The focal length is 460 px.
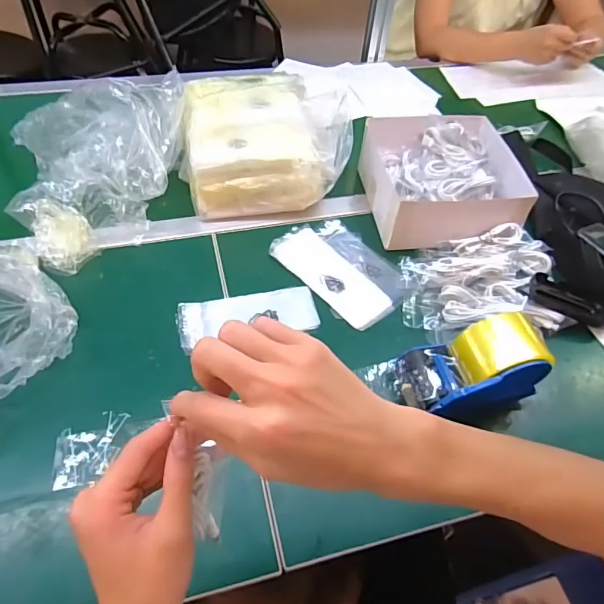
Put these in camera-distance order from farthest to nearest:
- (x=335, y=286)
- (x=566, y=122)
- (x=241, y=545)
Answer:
(x=566, y=122) > (x=335, y=286) > (x=241, y=545)

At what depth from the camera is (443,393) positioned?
0.49 metres

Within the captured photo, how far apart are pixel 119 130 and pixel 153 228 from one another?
0.469ft

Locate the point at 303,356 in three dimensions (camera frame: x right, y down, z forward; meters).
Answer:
(0.001, 0.031, 0.262)

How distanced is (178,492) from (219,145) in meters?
0.49

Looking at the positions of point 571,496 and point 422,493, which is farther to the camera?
point 571,496

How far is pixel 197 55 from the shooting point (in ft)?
5.25

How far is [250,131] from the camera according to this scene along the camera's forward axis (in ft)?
2.14

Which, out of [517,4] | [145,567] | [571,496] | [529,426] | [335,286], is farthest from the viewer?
[517,4]

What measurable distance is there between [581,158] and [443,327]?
0.51 meters

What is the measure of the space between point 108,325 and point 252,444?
16.07 inches

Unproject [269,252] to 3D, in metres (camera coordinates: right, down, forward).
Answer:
(-0.046, -0.071, 0.658)

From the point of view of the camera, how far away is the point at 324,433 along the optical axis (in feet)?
0.81

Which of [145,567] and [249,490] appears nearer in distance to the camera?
[145,567]

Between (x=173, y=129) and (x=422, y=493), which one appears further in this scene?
(x=173, y=129)

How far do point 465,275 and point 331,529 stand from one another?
0.36 m

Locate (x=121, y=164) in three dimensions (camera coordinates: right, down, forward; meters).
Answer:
(-0.254, -0.194, 0.648)

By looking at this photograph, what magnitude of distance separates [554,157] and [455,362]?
1.819ft

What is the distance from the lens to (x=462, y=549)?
96.6cm

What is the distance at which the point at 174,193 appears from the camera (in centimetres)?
74.4

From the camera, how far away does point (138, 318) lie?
595mm

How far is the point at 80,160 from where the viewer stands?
64.3 centimetres

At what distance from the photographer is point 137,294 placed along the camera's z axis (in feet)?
2.02
